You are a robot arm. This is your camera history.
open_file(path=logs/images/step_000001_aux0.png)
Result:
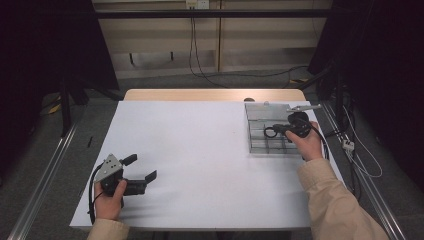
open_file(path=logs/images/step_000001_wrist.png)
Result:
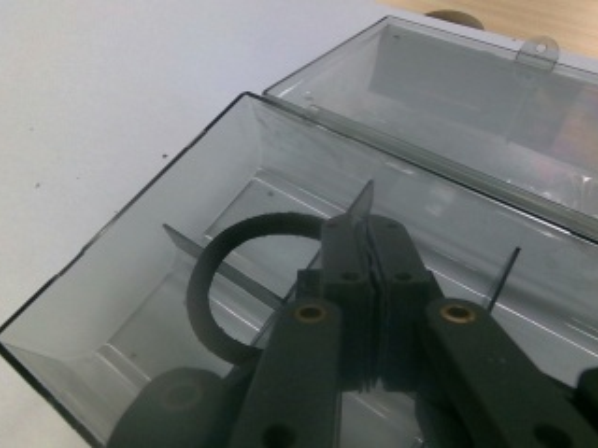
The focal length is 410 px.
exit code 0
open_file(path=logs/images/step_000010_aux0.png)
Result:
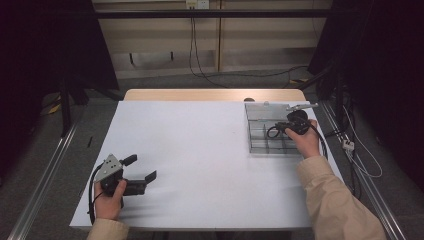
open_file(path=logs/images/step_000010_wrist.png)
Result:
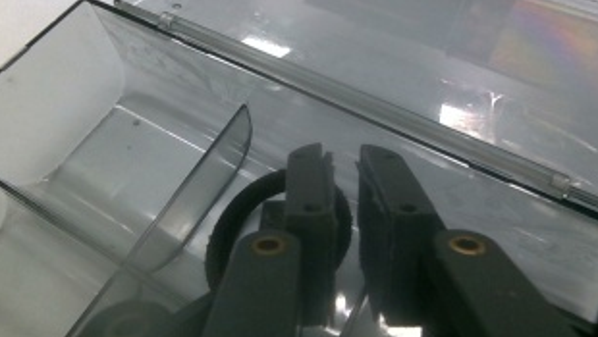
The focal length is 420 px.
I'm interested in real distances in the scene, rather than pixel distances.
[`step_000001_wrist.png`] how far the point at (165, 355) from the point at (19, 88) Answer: ~0.213 m
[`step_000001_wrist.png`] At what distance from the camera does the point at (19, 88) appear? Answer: ~0.266 m
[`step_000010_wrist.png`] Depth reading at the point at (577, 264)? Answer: ~0.113 m
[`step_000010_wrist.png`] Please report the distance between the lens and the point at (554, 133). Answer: ~0.153 m
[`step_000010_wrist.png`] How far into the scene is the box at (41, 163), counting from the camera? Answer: ~0.149 m
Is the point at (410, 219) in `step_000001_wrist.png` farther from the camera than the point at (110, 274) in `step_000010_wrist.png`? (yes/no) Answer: Yes
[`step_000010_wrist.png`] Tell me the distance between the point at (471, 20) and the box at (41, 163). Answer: ~0.182 m
